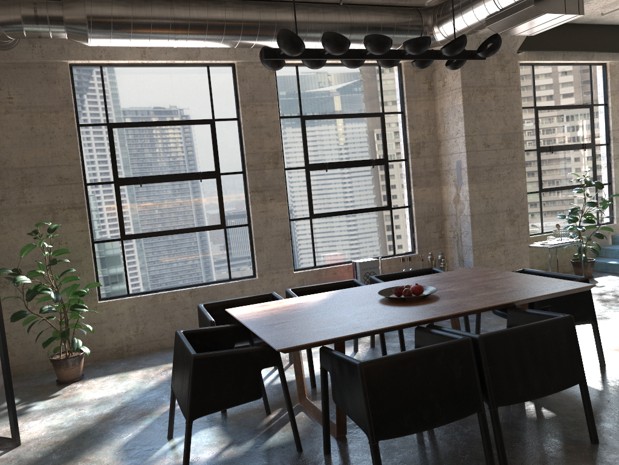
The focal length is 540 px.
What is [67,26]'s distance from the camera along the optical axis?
495 cm

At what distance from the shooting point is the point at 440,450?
10.5ft

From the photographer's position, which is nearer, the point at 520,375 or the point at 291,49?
the point at 520,375

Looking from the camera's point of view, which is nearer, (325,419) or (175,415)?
(325,419)

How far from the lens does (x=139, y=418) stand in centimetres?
411

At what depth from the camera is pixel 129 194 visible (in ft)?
19.3

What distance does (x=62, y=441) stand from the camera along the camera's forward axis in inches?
150

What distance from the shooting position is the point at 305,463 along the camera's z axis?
320cm

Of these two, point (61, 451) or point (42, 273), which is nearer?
point (61, 451)

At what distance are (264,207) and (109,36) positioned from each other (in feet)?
8.04

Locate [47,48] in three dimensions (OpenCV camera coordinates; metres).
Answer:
(-2.65, -1.86, 5.42)

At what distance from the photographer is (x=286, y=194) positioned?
6493 millimetres

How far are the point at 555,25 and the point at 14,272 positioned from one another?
5.82 metres

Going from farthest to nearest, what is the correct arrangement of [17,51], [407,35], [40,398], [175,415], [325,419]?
[407,35], [17,51], [40,398], [175,415], [325,419]

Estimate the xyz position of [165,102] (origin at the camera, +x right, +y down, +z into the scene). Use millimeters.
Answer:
(-1607, -1458, 5999)

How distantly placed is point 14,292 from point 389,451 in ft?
13.7

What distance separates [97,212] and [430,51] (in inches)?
151

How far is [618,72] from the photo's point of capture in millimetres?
8448

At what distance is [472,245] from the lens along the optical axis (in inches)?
269

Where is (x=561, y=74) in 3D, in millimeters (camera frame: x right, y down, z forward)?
(3817, -2382, 8108)

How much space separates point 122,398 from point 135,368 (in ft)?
2.67

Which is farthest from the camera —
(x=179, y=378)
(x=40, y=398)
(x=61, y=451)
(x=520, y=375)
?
(x=40, y=398)

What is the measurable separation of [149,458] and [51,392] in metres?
1.97
